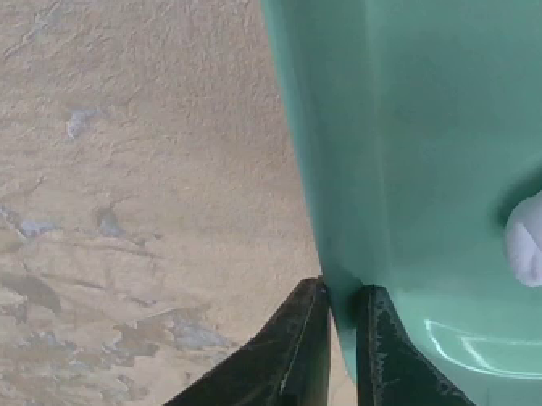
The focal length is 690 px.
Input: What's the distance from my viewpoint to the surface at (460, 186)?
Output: 13.6 centimeters.
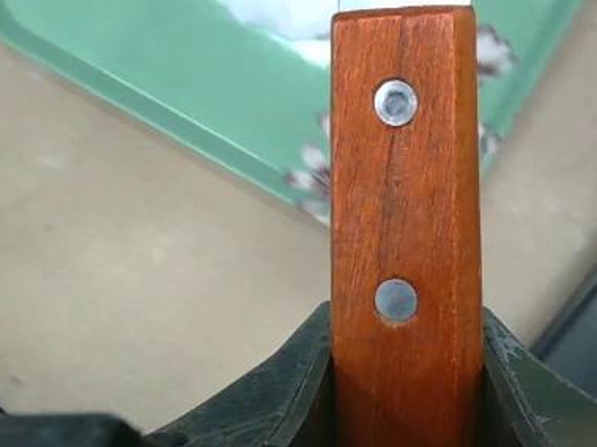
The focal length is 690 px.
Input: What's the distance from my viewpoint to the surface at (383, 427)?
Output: 10.3 centimeters.
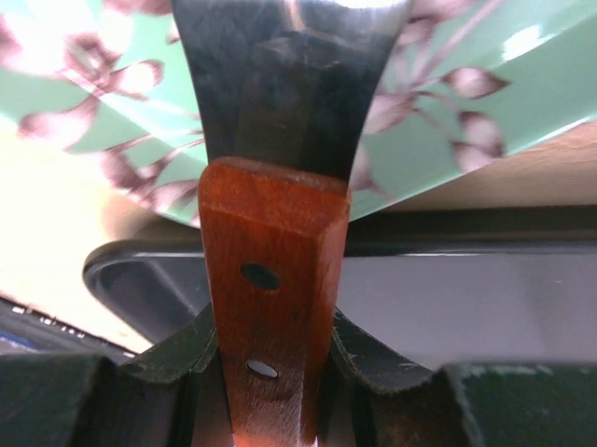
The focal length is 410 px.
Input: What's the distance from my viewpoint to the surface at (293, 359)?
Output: 8.8 centimeters.
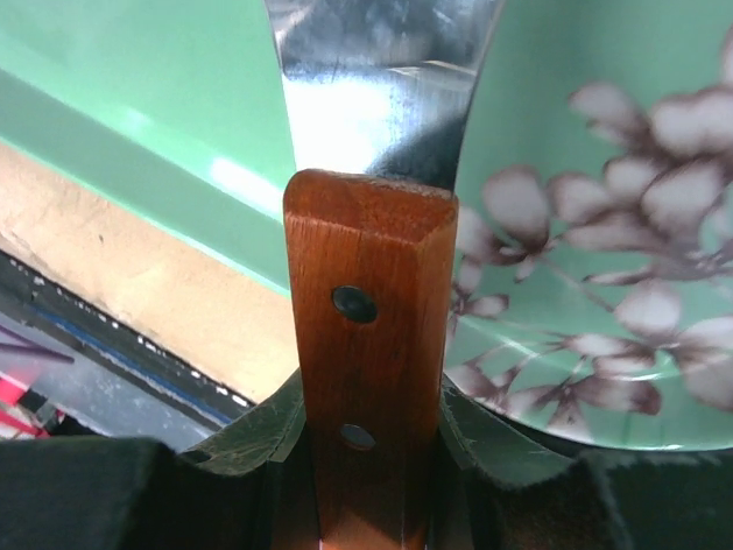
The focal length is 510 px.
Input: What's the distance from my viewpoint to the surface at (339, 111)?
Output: 7.3 centimeters.
